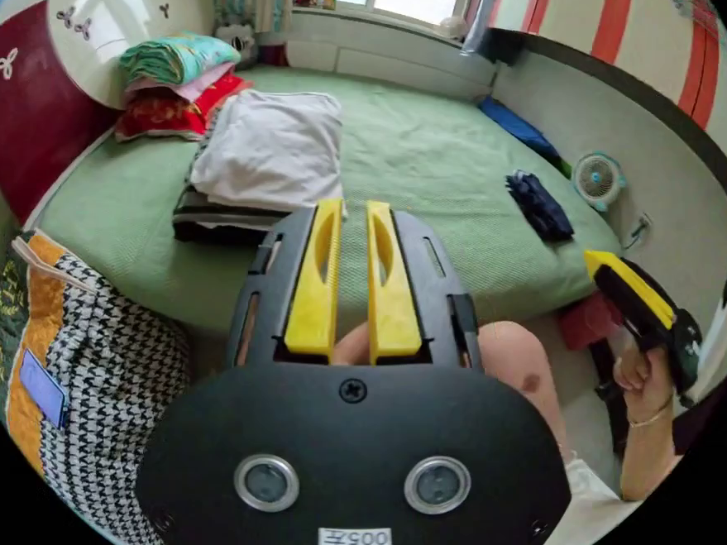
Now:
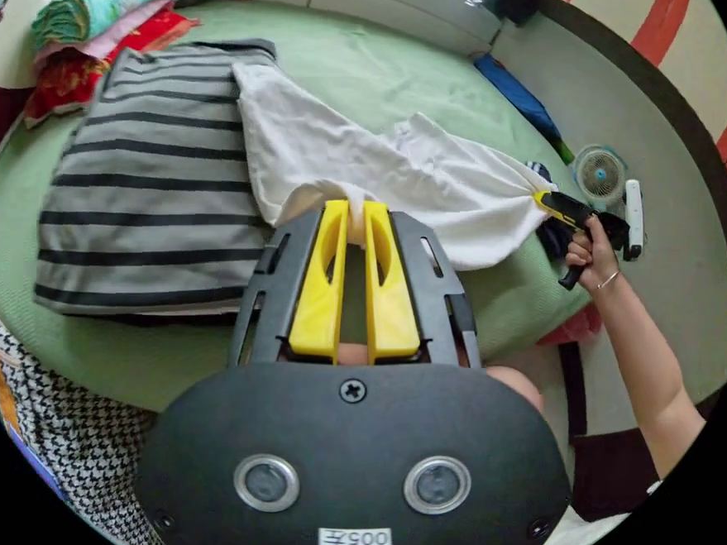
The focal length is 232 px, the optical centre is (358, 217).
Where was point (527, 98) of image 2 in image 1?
[525, 127]
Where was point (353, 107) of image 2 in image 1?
[377, 143]
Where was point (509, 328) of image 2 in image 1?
[508, 279]
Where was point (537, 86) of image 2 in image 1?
[533, 115]
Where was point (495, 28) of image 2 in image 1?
[491, 72]
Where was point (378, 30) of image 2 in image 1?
[394, 88]
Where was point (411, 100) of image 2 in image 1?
[422, 137]
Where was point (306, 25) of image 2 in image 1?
[338, 88]
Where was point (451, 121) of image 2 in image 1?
[452, 150]
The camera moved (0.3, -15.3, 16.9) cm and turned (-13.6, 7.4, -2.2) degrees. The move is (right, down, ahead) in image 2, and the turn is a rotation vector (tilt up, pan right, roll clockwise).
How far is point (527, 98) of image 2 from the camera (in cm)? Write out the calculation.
In image 1: (525, 127)
Lens distortion: too large to triangulate
Depth ≈ 93.8 cm
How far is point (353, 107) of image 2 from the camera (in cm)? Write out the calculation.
In image 1: (377, 143)
Lens distortion: too large to triangulate
Depth ≈ 46.2 cm
